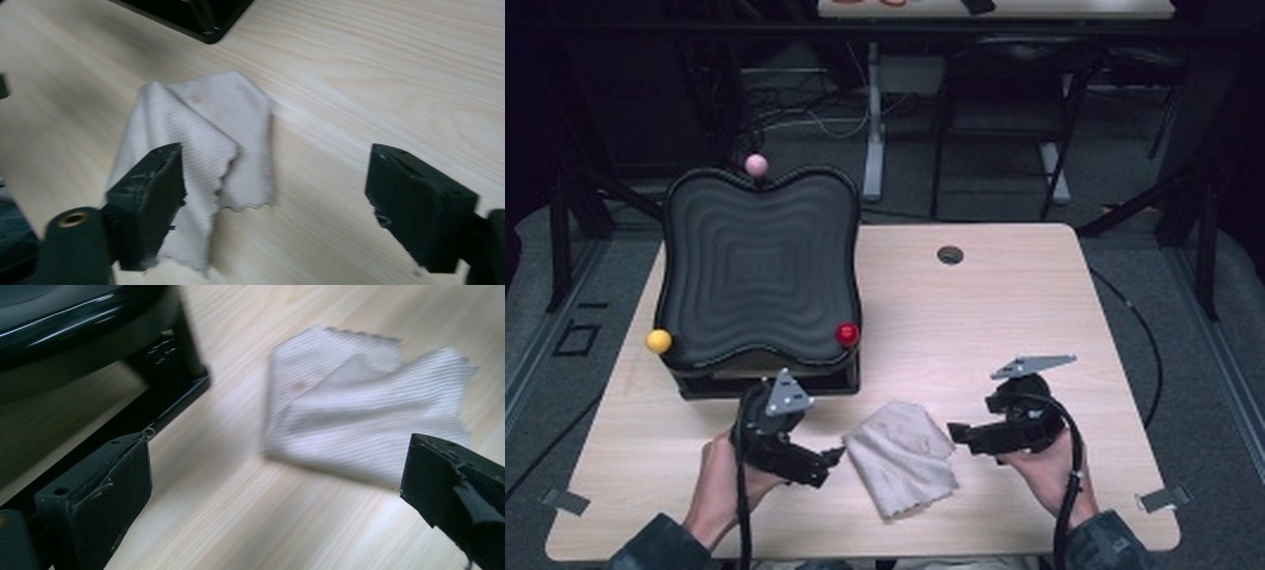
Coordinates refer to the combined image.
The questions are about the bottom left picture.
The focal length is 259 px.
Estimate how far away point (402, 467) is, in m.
0.182
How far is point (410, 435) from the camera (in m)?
0.192
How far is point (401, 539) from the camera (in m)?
0.163
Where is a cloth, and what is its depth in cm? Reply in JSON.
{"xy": [362, 414], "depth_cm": 20.1}
